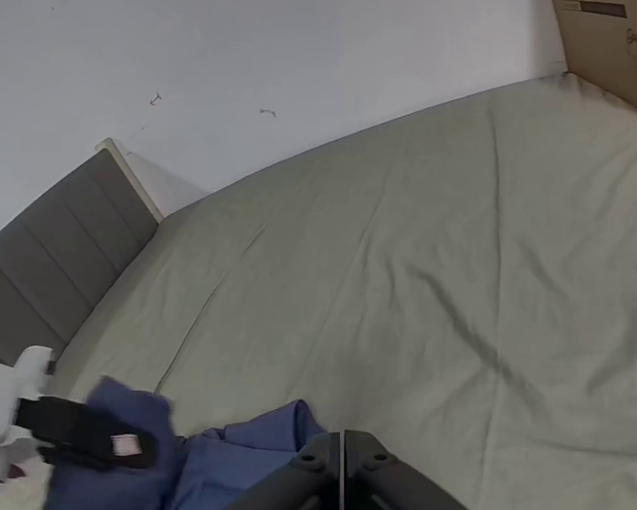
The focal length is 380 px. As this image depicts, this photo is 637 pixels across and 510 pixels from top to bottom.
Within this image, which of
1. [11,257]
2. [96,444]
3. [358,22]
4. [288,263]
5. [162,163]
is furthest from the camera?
[162,163]

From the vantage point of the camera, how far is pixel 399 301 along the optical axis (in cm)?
45.0

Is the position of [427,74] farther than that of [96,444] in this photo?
Yes

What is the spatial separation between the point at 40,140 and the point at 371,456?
1789 mm

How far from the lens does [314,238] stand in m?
0.676

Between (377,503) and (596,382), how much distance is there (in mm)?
298

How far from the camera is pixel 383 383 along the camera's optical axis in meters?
0.367

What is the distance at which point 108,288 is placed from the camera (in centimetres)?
107.4

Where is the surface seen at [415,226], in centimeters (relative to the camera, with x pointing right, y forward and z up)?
(14.8, 56.6, 4.4)

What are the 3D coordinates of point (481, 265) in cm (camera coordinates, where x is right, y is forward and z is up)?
(20.0, 43.5, -1.1)

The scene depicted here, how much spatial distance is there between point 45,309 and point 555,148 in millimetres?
1250

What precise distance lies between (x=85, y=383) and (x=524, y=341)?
2.569ft

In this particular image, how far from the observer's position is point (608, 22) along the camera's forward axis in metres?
0.560

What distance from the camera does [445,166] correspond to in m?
0.681

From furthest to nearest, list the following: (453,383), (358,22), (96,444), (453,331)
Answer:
(358,22) → (453,331) → (453,383) → (96,444)

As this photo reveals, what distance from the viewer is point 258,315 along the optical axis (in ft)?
1.843

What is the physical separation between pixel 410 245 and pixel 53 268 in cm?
96.8

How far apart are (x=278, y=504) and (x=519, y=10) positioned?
1221 mm

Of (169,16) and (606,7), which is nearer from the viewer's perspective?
(606,7)

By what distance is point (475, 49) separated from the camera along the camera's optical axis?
0.933m

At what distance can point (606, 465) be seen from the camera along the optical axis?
0.651 ft

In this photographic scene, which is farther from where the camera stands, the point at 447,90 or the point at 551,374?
the point at 447,90

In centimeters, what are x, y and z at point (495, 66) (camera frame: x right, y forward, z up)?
(51.1, 94.8, 56.5)
